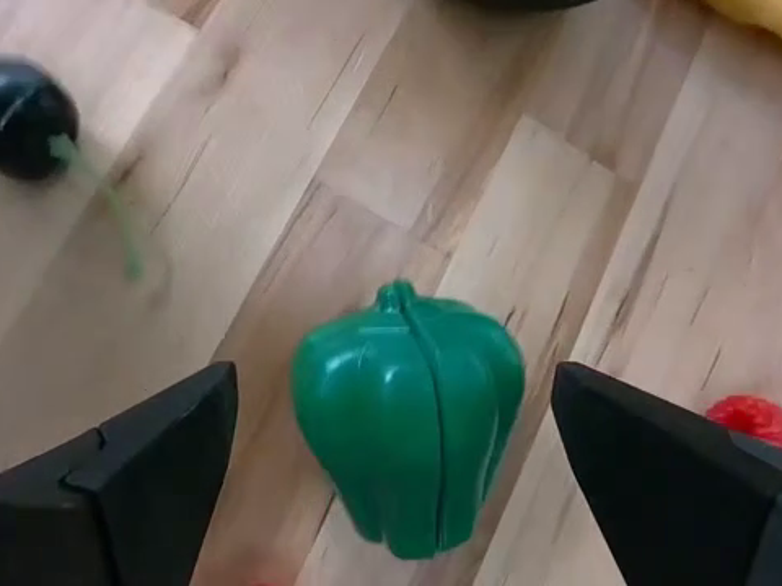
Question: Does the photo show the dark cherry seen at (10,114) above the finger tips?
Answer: Yes.

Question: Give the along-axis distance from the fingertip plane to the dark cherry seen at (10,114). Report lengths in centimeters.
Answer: 1.8 cm.

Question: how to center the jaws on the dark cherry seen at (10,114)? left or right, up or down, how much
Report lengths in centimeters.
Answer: Left by 8.2 cm; up by 5.4 cm.

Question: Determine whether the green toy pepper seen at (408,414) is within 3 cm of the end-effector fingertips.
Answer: Yes.

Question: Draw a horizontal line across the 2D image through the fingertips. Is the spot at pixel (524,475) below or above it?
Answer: Below.

